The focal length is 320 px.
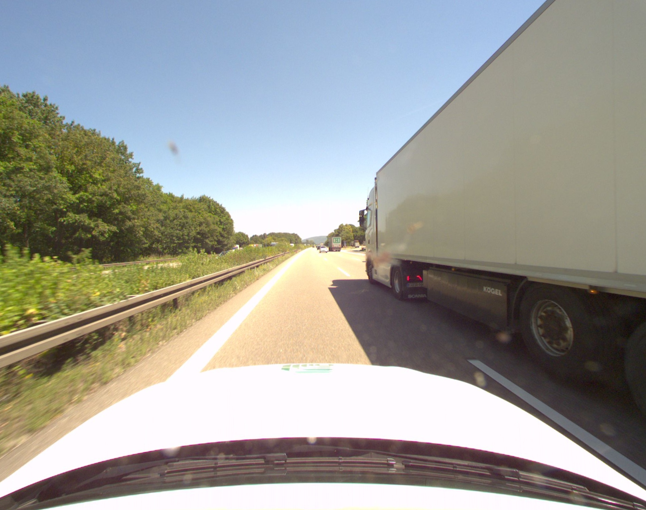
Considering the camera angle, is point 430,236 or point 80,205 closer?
point 430,236

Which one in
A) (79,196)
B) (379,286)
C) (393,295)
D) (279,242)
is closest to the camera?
(393,295)

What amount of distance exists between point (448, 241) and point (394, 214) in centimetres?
341

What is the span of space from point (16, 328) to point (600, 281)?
221 inches

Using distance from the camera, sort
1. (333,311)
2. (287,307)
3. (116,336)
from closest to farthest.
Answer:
(116,336)
(333,311)
(287,307)

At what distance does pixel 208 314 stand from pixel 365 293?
4.96 metres

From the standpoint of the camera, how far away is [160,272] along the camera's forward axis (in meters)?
8.31

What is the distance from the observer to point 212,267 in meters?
11.7

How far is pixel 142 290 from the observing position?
21.8 ft

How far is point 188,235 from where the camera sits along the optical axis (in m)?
66.7

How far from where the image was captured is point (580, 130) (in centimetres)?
302

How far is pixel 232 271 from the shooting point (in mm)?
12861

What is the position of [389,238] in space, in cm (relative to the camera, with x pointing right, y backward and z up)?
(196, -967, 49)

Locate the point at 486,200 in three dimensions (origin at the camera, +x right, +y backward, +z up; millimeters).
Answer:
(2254, -4584, 755)

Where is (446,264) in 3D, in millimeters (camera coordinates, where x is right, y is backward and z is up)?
(2139, -5736, -163)

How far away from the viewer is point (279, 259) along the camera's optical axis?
2949 cm

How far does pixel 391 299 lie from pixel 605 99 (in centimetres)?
679

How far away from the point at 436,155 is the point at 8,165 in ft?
127

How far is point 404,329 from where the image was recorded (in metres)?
5.95

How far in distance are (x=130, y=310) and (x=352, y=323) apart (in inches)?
156

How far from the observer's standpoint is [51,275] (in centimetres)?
413

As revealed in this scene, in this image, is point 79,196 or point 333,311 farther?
point 79,196

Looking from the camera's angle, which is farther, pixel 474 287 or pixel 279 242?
pixel 279 242
